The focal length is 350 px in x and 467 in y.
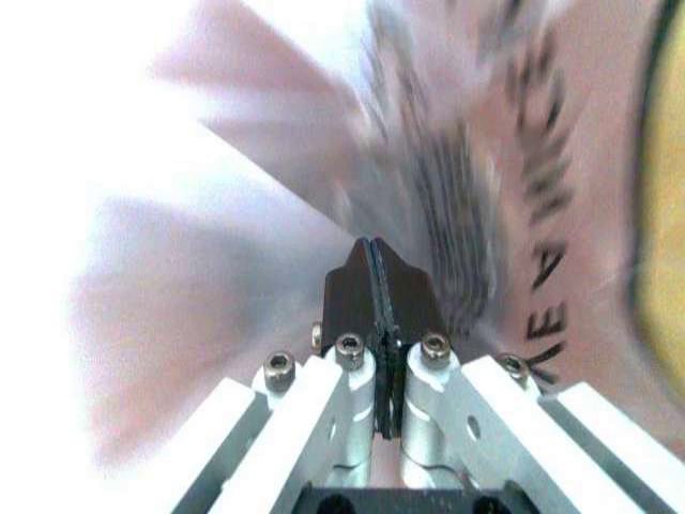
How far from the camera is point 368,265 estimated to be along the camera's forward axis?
12.3cm

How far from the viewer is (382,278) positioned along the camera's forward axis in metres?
0.117
